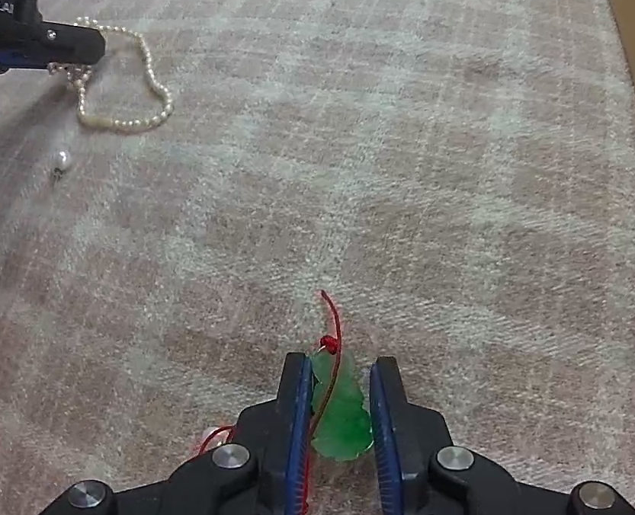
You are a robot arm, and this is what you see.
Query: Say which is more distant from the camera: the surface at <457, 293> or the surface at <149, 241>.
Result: the surface at <149, 241>
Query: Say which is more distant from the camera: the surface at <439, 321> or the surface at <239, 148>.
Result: the surface at <239, 148>
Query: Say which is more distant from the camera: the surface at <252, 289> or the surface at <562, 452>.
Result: the surface at <252, 289>
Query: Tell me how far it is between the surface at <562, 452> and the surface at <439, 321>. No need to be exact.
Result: 5cm
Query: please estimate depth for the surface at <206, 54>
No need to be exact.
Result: 20cm
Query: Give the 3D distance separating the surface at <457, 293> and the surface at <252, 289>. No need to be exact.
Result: 6cm
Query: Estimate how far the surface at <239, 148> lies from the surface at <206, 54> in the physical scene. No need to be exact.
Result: 6cm
